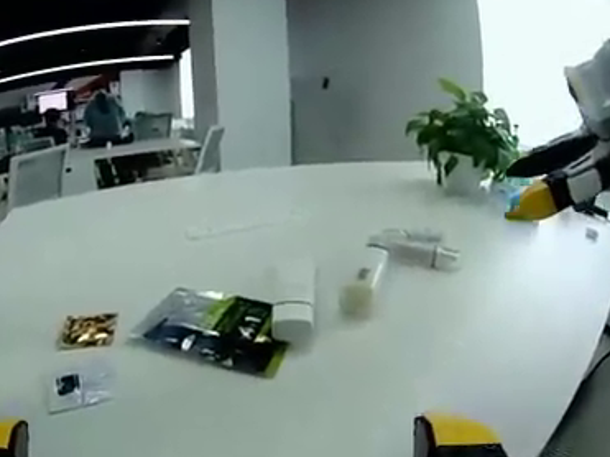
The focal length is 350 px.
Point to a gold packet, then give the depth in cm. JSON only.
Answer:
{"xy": [87, 329], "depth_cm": 31.4}

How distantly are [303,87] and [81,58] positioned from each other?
13.100 feet

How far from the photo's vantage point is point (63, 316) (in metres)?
0.332

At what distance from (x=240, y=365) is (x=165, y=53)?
6.404 metres

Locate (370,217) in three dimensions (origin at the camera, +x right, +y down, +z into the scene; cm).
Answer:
(14.4, -2.5, 75.0)

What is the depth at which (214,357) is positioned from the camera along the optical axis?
297 millimetres

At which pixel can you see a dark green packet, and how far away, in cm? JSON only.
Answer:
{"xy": [214, 327], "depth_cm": 34.0}

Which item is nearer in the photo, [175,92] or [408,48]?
[408,48]

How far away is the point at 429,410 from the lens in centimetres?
25.3

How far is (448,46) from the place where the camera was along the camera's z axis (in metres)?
2.367

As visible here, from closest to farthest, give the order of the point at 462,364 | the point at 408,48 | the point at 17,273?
the point at 462,364
the point at 17,273
the point at 408,48

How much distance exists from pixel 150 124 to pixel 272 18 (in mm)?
1732

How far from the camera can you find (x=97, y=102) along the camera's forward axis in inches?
147.78

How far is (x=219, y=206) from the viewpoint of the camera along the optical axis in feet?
2.601

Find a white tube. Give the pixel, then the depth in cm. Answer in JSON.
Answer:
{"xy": [295, 300], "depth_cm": 35.5}

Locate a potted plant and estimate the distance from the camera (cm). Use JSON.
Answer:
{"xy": [466, 135], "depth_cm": 96.4}

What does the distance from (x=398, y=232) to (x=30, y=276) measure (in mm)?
611

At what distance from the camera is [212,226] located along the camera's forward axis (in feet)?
2.145

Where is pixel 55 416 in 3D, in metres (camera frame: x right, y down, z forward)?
(-0.196, 0.152, 0.197)

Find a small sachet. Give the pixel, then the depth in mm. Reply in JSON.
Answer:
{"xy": [71, 387], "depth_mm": 232}

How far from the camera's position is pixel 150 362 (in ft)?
0.928

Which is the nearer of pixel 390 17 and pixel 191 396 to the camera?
pixel 191 396
